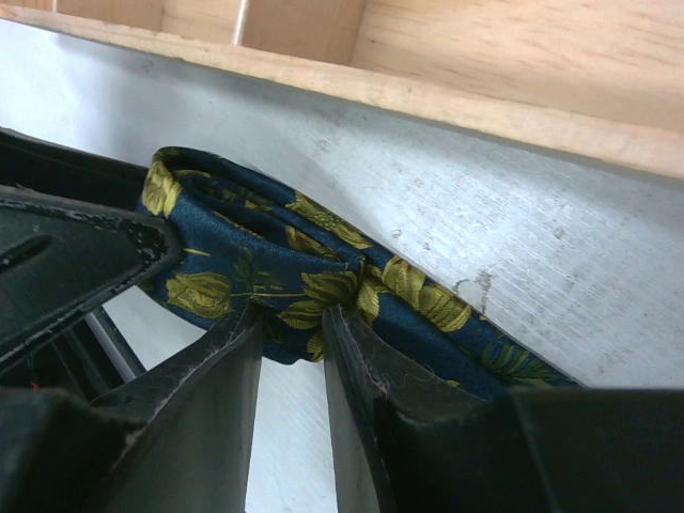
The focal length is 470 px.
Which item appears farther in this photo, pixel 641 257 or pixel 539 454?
pixel 641 257

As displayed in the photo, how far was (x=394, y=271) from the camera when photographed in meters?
0.144

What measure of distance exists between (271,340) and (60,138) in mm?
227

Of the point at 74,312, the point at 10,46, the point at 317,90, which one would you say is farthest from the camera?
the point at 10,46

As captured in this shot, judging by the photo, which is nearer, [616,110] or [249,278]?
[616,110]

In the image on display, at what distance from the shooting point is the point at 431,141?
140mm

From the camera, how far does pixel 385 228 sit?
5.96 inches

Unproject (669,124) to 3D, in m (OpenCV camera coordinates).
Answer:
(0.070, -0.029, 0.105)

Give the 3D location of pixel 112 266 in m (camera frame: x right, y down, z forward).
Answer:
(-0.065, 0.003, 0.127)

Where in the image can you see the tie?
(275, 251)

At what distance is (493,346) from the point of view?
130 millimetres

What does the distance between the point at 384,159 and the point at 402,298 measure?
4.4cm

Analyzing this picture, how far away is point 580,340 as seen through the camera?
123 millimetres

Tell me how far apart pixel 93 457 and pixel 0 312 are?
10.8 cm

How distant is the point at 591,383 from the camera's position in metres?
0.122

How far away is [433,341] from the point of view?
13.6cm

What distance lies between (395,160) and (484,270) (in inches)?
1.70

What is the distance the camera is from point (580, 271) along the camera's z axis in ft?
0.397
